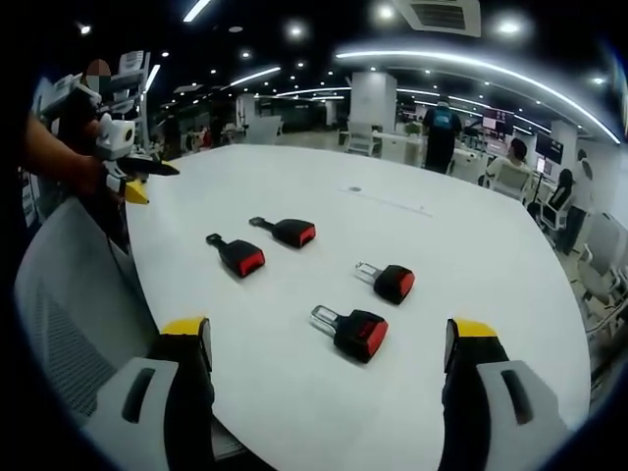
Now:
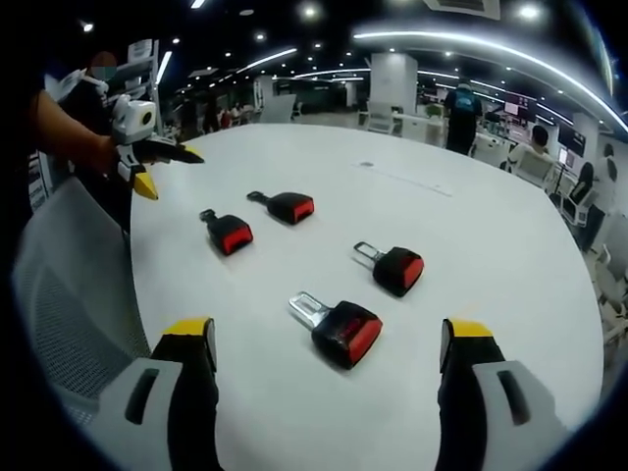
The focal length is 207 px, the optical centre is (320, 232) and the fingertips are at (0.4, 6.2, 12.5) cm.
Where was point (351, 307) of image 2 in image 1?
[363, 314]
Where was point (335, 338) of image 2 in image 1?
[353, 338]
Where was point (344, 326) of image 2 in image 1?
[359, 329]
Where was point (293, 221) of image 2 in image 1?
[299, 245]
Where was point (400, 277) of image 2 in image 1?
[397, 289]
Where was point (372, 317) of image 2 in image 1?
[380, 320]
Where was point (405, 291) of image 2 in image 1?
[401, 300]
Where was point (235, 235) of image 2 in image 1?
[249, 259]
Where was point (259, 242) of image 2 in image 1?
[270, 265]
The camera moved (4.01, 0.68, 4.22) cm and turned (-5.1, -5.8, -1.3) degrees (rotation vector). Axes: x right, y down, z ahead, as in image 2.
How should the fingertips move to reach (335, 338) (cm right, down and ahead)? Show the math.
Same point in image 1: (353, 338)
Lens distortion: too large to triangulate
Depth ≈ 14.7 cm
Right of the camera ≈ 1.2 cm
Down from the camera ≈ 8.3 cm
Offset = (right, down, depth) - fingertips = (1.2, 8.3, 14.7) - (0.4, 6.2, 12.5) = (0.8, 2.1, 2.2) cm
Between the fingers? no
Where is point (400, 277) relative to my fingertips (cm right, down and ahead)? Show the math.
Same point in image 1: (397, 289)
Lens distortion: too large to triangulate
Depth ≈ 20.1 cm
Right of the camera ≈ 8.4 cm
Down from the camera ≈ 4.7 cm
Offset = (right, down, depth) - fingertips = (8.4, 4.7, 20.1) - (0.4, 6.2, 12.5) = (8.0, -1.5, 7.6) cm
Between the fingers? no
